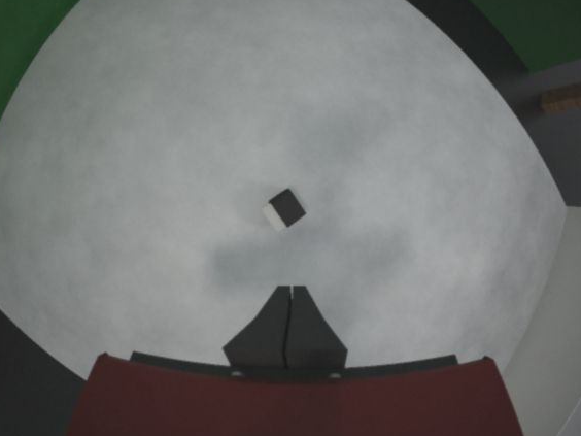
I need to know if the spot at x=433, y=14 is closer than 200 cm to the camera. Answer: Yes.
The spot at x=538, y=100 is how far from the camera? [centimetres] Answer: Roughly 111.3 cm.
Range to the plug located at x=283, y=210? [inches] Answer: Roughly 8.4 in.
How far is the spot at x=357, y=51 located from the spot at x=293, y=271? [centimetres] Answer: Roughly 23.6 cm.
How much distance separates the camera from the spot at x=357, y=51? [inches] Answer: Roughly 9.3 in.
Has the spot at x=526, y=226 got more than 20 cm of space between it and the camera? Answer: Yes.
